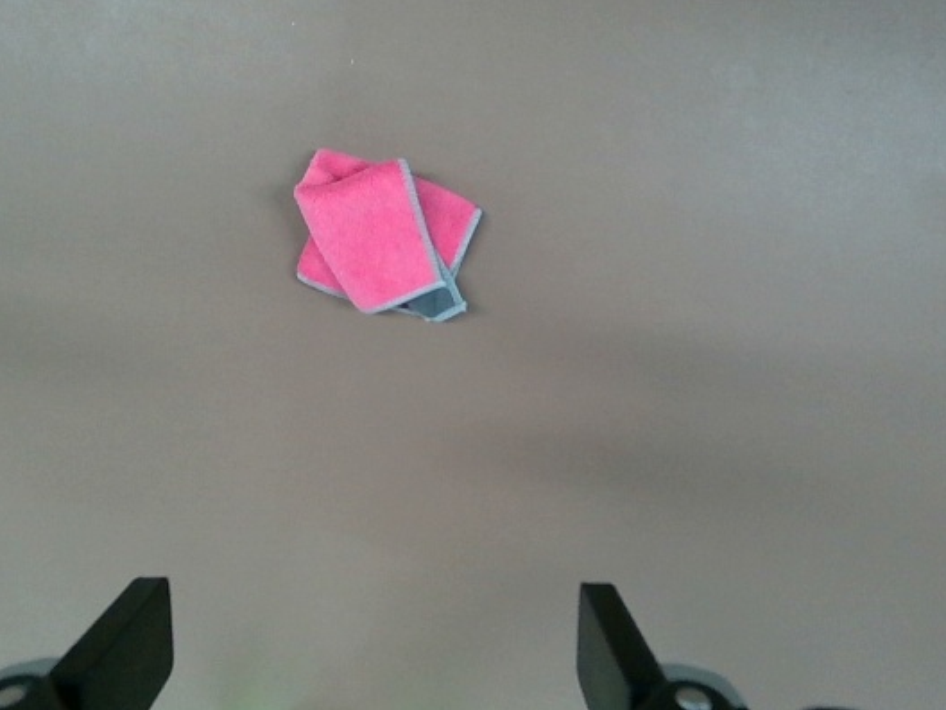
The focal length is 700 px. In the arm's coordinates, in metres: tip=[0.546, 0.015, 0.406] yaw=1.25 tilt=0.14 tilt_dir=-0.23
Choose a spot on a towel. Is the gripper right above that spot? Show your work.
Towel: at (389, 241)
Going straight down, the gripper lands at: (401, 297)
Gap right in the image: about -0.008 m
Gap up in the image: about 0.044 m
Image right, in the arm's axes = (cos(yaw), sin(yaw)) = (cos(1.25), sin(1.25)) = (0.315, 0.949)
Image up, in the arm's axes = (-sin(yaw), cos(yaw)) = (-0.949, 0.315)
Move = gap right * image right + gap up * image up = -0.008 * (0.315, 0.949) + 0.044 * (-0.949, 0.315) = (-0.044, 0.006) m
New position = tip + move = (0.546, 0.015) + (-0.044, 0.006) = (0.502, 0.021) m
Length of the move = sqrt((-0.044)^2 + 0.006^2) = 0.044 m
Lined up (within 0.02 m)? 0.044 >= 0.02, so no
